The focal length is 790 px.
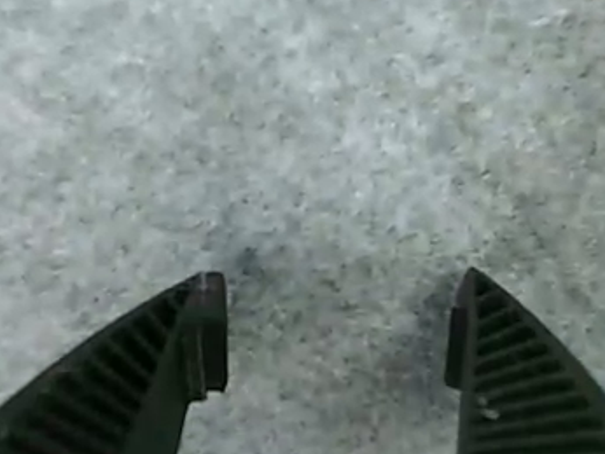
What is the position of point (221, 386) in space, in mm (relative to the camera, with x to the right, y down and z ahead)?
(-12, 23, 118)

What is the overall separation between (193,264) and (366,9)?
47mm

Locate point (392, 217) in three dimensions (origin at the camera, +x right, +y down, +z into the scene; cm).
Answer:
(1.4, -0.2, 12.5)

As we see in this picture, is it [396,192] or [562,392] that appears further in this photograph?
[396,192]

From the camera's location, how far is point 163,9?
0.359 ft

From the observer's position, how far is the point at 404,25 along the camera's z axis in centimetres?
11.3

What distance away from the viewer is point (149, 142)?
0.384 feet

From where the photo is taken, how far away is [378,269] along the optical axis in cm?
12.8

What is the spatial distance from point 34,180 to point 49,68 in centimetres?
1.8

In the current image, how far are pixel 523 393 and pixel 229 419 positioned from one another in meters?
0.056

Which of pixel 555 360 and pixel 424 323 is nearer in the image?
pixel 555 360

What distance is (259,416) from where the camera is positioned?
0.454 feet

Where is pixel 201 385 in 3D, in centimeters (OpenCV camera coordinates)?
(-1.4, 2.3, 11.6)

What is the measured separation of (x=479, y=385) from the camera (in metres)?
0.102

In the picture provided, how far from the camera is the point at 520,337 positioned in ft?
0.364

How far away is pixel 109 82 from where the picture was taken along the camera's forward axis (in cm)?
11.3

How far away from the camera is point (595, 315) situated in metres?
0.135

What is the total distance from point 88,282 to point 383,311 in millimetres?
47

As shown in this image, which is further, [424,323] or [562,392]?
[424,323]

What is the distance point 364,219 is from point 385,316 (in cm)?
1.8
